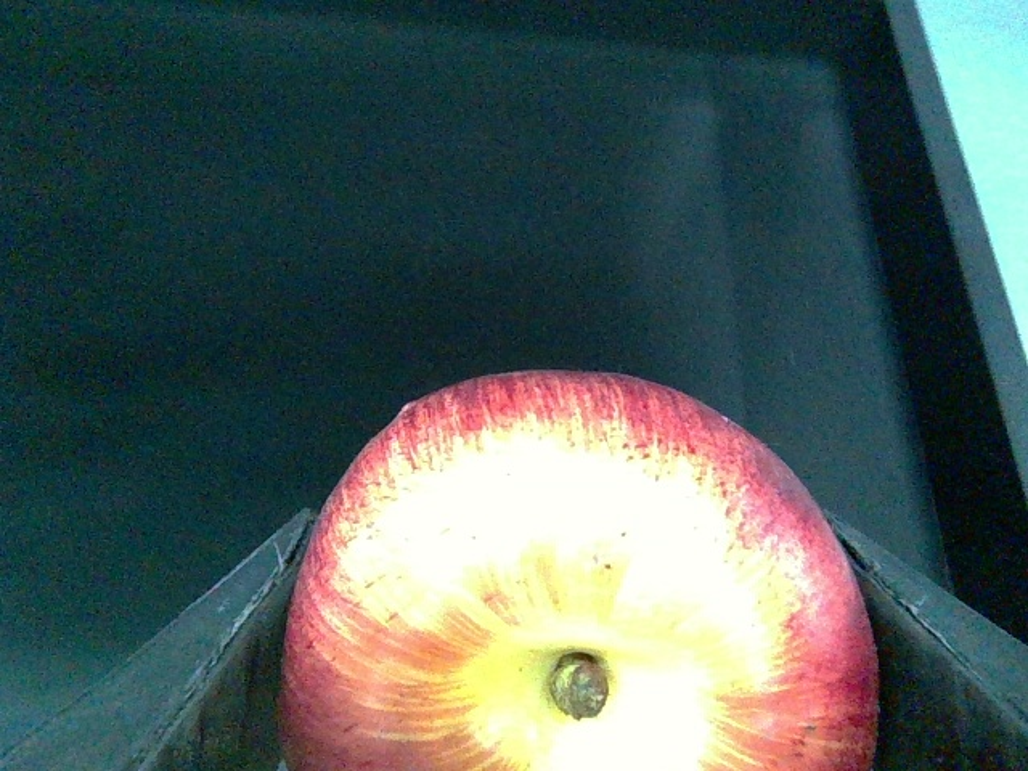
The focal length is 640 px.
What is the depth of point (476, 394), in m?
0.077
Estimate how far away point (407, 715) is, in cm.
6.9
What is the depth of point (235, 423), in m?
0.393
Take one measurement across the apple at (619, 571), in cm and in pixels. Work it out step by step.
True span ≈ 6.6 cm
Edge pixels: (301, 571), (852, 571)
Apparent span = 852 − 301 = 551 px
